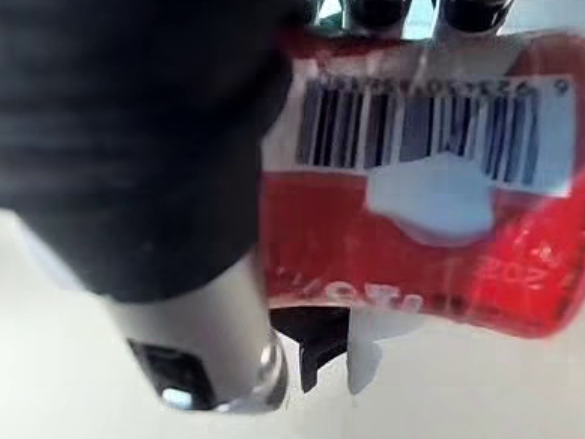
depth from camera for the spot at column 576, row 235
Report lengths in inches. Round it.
About 4 in from the camera.
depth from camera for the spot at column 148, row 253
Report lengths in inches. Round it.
About 3 in from the camera.
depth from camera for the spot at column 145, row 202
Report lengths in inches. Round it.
About 3 in from the camera.
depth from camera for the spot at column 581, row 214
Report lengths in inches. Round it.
About 4 in from the camera.
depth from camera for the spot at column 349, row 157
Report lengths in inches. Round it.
About 4 in from the camera.
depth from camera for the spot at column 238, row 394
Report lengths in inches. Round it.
About 4 in from the camera.
